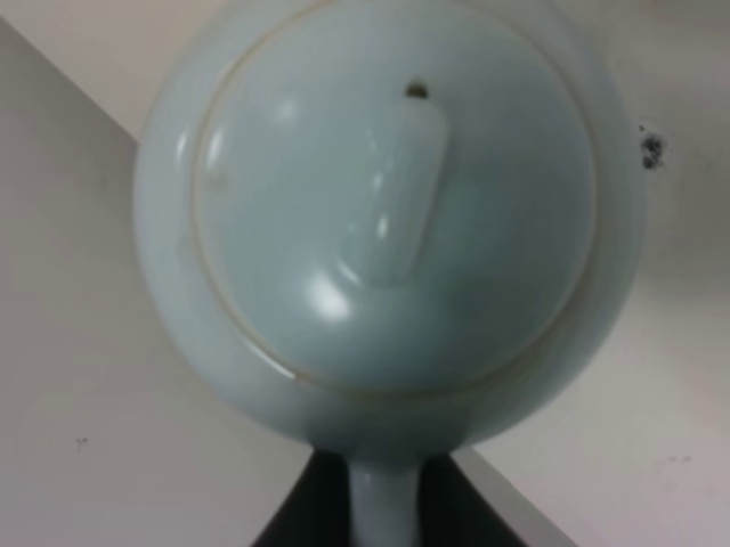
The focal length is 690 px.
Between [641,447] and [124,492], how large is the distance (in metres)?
0.218

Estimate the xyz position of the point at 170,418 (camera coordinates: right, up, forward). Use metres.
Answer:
(-0.093, -0.071, 0.336)

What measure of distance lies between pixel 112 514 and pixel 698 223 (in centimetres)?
26.0

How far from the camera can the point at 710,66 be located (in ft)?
0.483

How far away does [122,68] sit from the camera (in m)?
0.309

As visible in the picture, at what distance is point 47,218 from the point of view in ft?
1.187

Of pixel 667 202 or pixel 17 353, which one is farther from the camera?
pixel 17 353

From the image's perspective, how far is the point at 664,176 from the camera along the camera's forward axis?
0.567ft

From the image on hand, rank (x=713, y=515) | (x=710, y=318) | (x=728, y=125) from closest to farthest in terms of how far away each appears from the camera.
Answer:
(x=728, y=125)
(x=710, y=318)
(x=713, y=515)

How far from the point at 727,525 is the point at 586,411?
0.216 feet

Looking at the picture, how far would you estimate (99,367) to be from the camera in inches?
13.22

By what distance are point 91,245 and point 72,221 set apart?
0.052 ft

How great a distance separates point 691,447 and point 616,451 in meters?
0.036

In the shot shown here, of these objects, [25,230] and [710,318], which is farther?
[25,230]

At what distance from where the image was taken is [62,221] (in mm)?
364

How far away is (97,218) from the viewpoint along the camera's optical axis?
37.0 centimetres

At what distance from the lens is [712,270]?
0.185m

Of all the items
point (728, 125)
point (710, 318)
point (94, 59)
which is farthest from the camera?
point (94, 59)

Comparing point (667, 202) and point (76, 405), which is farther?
point (76, 405)

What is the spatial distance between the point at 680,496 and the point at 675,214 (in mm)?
139

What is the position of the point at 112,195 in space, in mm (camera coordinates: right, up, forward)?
(-135, 41, 376)

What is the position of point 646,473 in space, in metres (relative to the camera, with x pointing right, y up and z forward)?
(0.109, -0.078, 0.271)

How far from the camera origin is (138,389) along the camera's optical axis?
0.337m
